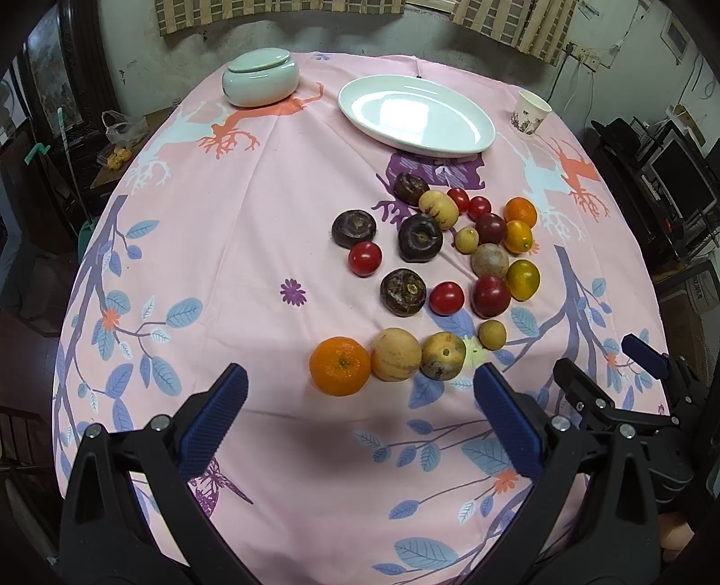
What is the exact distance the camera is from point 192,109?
35.7 centimetres

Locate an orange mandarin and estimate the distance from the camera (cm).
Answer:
(340, 366), 19.2 cm

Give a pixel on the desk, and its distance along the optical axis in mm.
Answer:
(252,234), 267 mm

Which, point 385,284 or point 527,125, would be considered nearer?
point 385,284

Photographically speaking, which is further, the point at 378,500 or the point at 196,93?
the point at 196,93

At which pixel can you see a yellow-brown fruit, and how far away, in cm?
(443,355), 21.2 cm

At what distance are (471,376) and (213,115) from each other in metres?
0.531

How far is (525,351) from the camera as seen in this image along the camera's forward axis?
0.243 meters

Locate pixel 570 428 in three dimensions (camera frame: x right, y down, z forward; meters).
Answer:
(0.065, 0.044, 0.058)

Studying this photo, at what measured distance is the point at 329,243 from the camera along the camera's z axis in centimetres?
27.3

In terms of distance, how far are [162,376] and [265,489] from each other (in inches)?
5.36

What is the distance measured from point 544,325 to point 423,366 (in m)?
0.163

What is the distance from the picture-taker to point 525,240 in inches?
10.54

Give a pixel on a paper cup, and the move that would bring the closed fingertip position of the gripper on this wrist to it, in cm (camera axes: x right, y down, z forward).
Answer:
[530, 112], offset (31.8, -35.7, 23.4)

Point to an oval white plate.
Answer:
(476, 134)

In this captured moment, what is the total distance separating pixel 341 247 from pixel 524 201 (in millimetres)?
237

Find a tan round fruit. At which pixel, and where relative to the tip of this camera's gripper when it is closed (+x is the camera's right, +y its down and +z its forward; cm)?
(396,355), offset (2.7, 1.6, 6.7)

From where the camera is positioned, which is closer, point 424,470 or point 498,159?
point 424,470

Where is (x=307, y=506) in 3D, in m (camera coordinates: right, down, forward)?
(-0.042, 0.179, 0.169)

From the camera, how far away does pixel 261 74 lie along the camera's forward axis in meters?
0.322

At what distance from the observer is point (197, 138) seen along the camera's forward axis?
325 mm

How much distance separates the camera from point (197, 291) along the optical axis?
234mm

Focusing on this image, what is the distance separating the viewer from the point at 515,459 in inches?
2.69
